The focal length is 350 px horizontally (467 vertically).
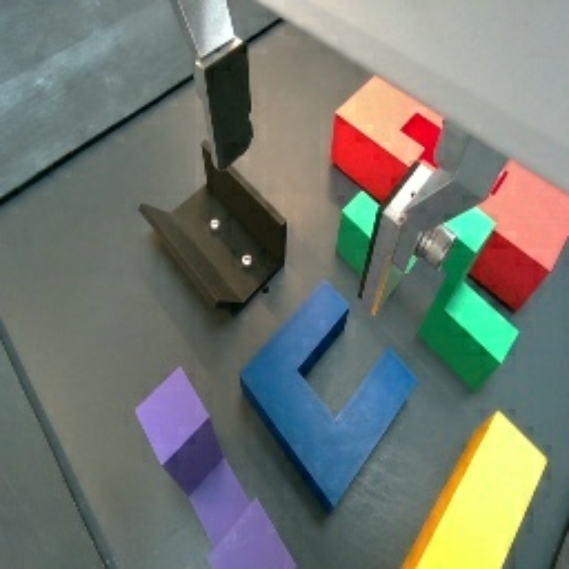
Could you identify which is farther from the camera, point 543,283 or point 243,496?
point 543,283

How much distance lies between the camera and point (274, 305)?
0.335m

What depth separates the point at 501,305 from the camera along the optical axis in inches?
13.15

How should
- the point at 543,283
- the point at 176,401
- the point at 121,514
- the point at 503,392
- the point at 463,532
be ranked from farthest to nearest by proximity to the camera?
the point at 543,283, the point at 503,392, the point at 121,514, the point at 463,532, the point at 176,401

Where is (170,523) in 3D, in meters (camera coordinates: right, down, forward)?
(-0.080, 0.133, 0.255)

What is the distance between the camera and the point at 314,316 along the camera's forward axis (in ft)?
0.966

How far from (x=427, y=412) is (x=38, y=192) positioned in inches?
17.70

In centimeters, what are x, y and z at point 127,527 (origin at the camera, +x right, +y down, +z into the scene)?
(-11.1, 13.5, 25.4)

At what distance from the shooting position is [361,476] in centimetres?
26.9

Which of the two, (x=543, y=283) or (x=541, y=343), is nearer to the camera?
(x=541, y=343)

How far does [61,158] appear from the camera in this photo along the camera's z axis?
0.421 metres

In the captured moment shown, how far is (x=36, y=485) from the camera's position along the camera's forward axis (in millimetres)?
245

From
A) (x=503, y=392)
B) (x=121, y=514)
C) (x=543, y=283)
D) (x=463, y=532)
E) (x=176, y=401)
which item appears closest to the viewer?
(x=176, y=401)

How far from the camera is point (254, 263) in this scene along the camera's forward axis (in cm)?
34.8

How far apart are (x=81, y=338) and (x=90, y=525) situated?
12.4 centimetres

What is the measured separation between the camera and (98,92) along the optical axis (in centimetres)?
43.5

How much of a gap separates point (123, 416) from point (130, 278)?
0.352 feet

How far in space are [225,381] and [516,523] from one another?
222mm

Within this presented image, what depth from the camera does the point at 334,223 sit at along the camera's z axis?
379 millimetres

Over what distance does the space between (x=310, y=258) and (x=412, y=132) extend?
0.170m

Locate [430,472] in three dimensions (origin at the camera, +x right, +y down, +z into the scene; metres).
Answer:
(0.119, 0.111, 0.270)

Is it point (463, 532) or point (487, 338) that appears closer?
point (463, 532)

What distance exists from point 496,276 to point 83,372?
385 millimetres
